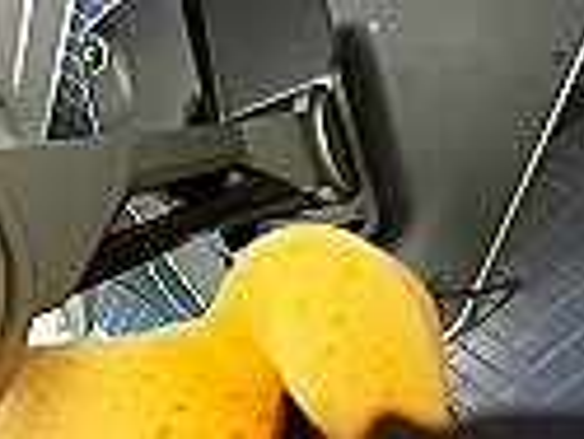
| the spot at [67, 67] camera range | 1.001 meters |
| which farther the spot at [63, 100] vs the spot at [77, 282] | the spot at [63, 100] |
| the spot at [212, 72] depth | 0.553 meters |
